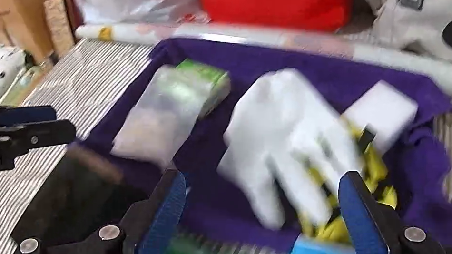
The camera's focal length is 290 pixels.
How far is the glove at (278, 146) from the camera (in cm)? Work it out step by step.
True size: about 10.3 cm
Edge pixels: (238, 101), (324, 196)
Size in the image = sqrt((324 - 238)^2 + (196 - 101)^2) = 128 px
Depth = focal length * true size / size in the image = 290 * 10.3 / 128 = 23.3 cm
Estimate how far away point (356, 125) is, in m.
0.24
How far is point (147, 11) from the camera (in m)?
0.43
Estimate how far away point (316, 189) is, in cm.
20.5
